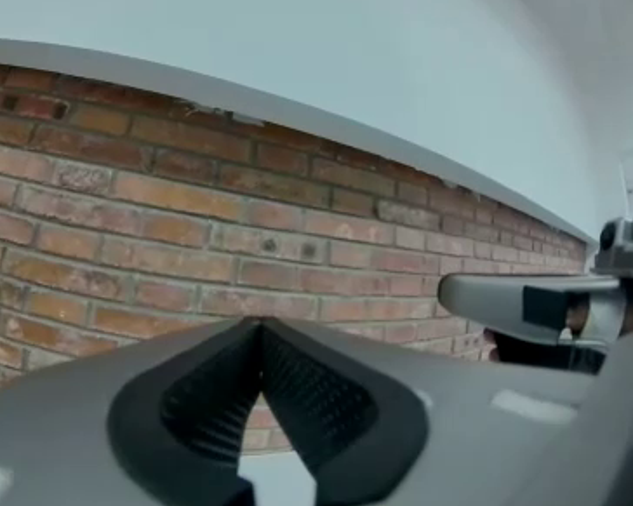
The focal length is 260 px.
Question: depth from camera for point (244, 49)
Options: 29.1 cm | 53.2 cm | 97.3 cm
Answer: 29.1 cm

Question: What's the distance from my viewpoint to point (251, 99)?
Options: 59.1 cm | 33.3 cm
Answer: 33.3 cm

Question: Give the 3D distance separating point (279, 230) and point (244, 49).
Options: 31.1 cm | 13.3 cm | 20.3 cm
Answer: 31.1 cm

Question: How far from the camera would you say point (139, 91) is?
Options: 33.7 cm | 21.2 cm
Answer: 33.7 cm

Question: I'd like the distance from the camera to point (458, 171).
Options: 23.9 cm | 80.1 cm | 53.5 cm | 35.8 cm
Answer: 53.5 cm

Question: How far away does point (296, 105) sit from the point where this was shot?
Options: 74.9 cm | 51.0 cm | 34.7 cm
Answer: 34.7 cm

